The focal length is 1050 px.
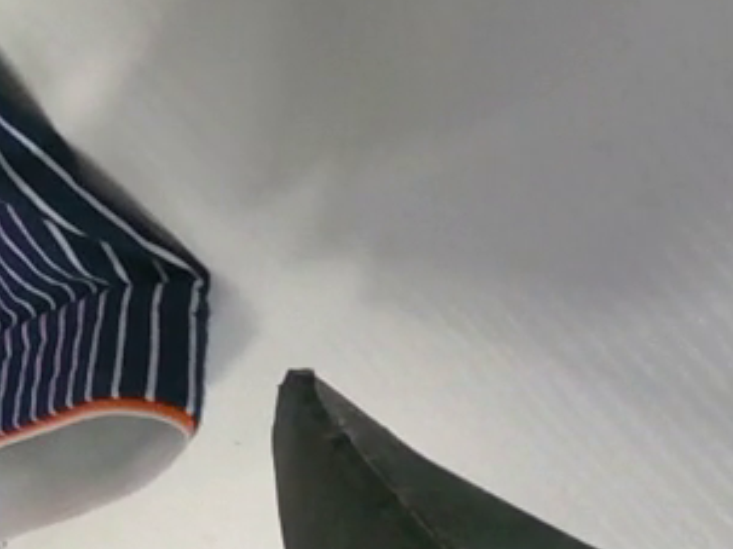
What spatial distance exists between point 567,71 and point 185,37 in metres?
0.06

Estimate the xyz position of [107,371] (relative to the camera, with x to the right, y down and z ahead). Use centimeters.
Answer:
(-4.4, 1.6, 17.4)

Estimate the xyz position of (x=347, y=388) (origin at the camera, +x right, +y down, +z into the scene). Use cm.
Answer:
(-0.5, 2.0, 19.5)

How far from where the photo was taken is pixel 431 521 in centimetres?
9.2

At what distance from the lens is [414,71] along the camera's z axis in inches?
5.78

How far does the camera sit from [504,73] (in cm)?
14.3

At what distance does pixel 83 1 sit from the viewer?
0.516ft

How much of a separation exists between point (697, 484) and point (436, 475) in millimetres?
87

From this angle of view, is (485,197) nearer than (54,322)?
Yes

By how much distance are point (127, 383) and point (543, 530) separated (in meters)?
0.10

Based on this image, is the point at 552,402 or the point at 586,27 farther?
the point at 552,402

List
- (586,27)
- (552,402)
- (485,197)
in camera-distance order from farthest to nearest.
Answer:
(552,402) → (485,197) → (586,27)

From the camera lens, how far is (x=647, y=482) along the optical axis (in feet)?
0.60

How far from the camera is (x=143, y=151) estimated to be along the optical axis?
0.574ft

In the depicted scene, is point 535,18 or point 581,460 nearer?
point 535,18

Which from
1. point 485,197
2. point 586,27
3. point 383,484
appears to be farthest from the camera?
point 485,197

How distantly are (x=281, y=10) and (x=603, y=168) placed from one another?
0.05 meters

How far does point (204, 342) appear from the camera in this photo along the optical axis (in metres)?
0.18

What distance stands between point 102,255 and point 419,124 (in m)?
0.07

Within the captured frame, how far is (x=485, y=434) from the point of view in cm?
19.0

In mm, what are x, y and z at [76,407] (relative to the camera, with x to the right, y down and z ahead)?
(-51, 23, 176)

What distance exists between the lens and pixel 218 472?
231mm

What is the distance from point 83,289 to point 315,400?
8.2 centimetres
